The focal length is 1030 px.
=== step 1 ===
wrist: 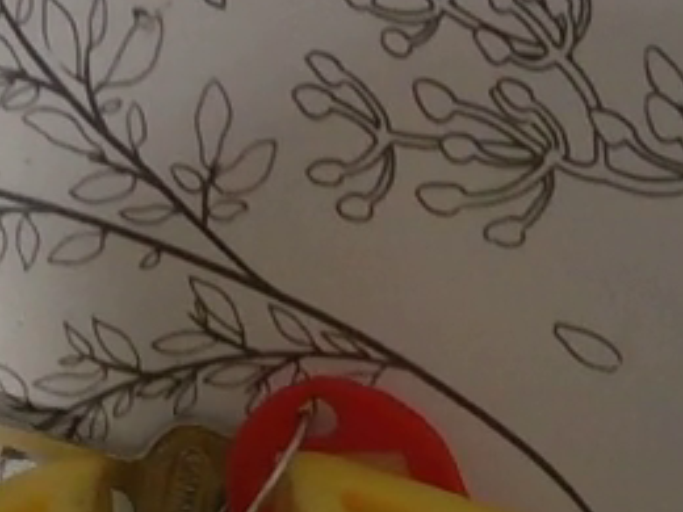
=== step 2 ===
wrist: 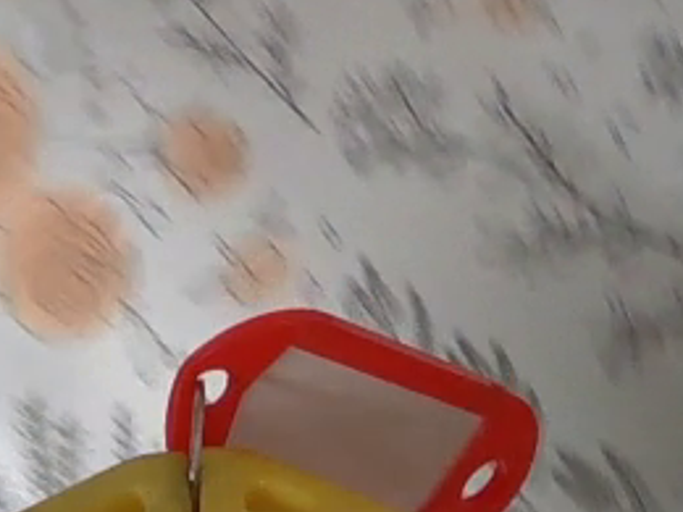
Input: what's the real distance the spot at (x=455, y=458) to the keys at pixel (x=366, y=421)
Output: 1.3 cm
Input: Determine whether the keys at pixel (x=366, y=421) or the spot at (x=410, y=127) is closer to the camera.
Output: The keys at pixel (x=366, y=421)
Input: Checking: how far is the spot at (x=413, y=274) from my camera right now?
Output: 20.8 cm
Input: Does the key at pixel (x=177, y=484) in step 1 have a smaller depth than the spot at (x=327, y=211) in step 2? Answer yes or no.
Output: Yes
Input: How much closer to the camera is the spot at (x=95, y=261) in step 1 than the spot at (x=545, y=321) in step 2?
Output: 10.7 cm
